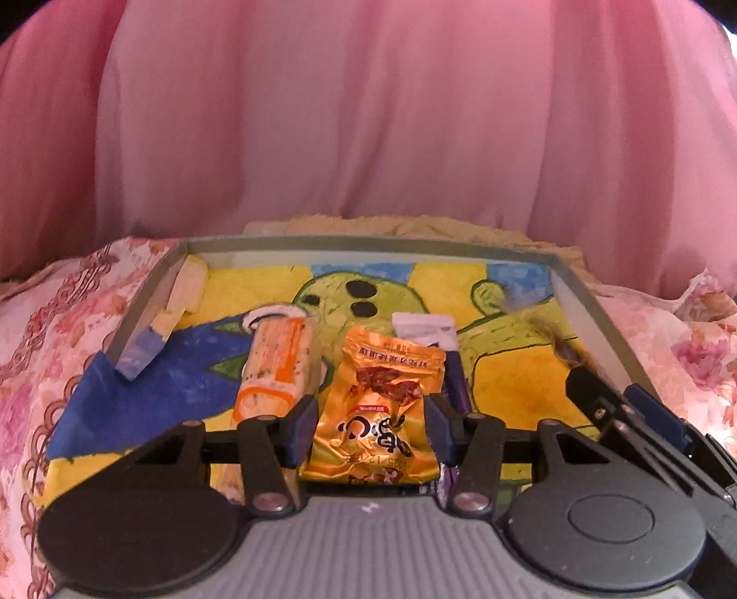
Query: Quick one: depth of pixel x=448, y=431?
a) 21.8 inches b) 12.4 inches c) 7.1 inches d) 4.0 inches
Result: d)
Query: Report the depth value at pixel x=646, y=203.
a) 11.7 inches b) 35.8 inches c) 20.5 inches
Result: a)
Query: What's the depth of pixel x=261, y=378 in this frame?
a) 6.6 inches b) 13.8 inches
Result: a)
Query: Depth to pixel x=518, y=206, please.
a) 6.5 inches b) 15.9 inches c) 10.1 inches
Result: b)
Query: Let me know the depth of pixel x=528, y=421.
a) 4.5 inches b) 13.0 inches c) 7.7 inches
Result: c)
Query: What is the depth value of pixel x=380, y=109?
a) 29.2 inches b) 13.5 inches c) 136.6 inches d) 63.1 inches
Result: b)
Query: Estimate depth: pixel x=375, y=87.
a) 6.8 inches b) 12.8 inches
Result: b)
